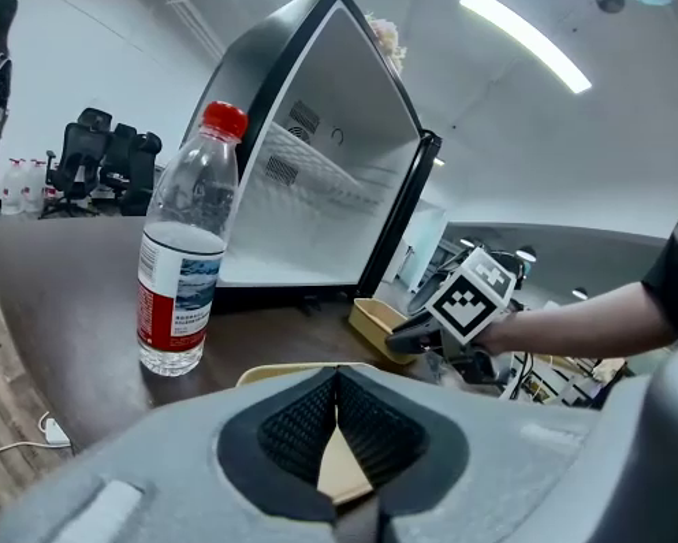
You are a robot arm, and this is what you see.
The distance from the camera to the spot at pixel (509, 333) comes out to 0.20m.
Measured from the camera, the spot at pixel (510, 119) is 2.26m away.
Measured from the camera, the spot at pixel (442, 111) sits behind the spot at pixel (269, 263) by 2.56m.
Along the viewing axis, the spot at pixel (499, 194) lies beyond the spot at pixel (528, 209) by 0.62m.
